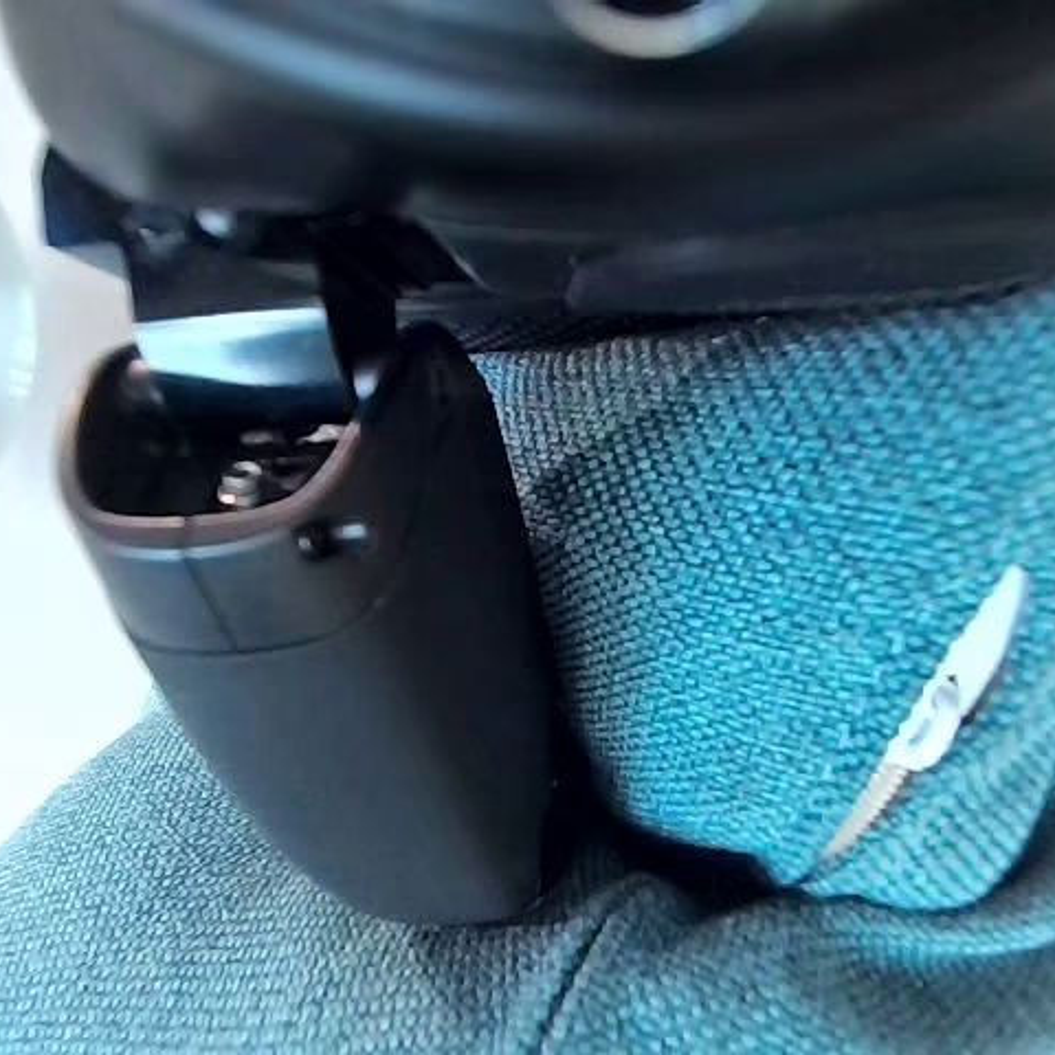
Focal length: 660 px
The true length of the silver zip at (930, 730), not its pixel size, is twenty-nine millimetres.
